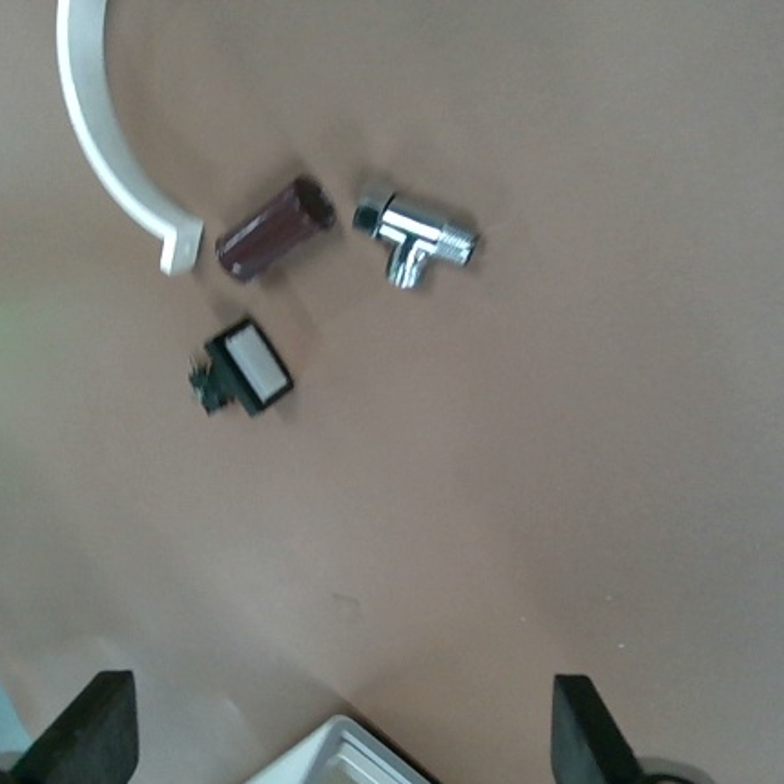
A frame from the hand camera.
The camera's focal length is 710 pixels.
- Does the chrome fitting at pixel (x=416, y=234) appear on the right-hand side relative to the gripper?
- Yep.
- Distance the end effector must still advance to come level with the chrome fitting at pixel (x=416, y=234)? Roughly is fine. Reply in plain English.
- Moving straight along its axis, the tool tip reaches the level of the chrome fitting at pixel (x=416, y=234) after 18 centimetres.
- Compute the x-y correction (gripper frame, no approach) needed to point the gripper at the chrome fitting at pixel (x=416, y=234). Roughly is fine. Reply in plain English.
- To center the chrome fitting at pixel (x=416, y=234) on the tool axis, the gripper moves 2 centimetres right and 15 centimetres up.
